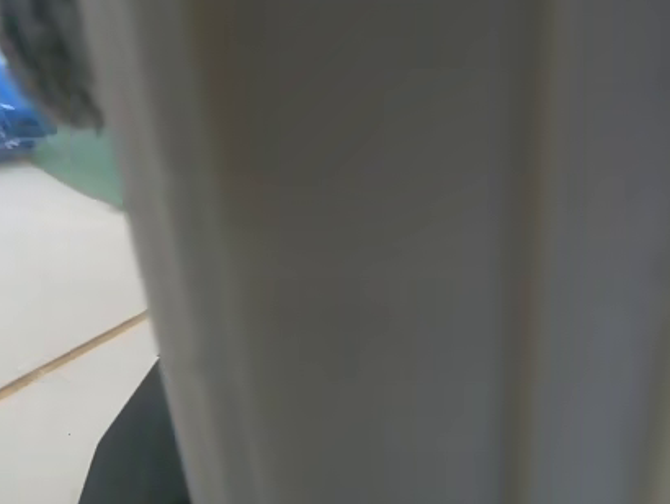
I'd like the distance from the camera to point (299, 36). 4.3 cm
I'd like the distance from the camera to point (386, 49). 4.4 cm
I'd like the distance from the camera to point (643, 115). 4.6 cm
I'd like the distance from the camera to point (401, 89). 4.5 cm
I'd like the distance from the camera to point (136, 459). 6.1 cm
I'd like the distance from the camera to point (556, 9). 4.4 cm
